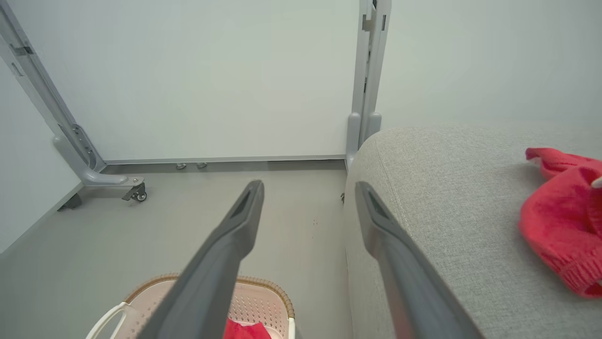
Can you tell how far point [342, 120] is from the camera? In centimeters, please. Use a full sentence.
Point [342, 120] lies at roughly 75.9 centimeters from the camera.

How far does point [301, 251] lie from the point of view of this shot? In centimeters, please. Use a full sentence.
The distance from the camera to point [301, 251] is 61.2 centimeters.

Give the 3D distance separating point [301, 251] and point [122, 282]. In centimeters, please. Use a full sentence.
The Euclidean distance from point [301, 251] to point [122, 282] measures 46.4 centimeters.

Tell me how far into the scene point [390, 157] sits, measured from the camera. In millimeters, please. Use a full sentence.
Relative to the camera, point [390, 157] sits at a depth of 360 millimeters.

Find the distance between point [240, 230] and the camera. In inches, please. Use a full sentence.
Measured from the camera, point [240, 230] is 3.3 inches away.

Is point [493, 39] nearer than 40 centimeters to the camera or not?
Nope

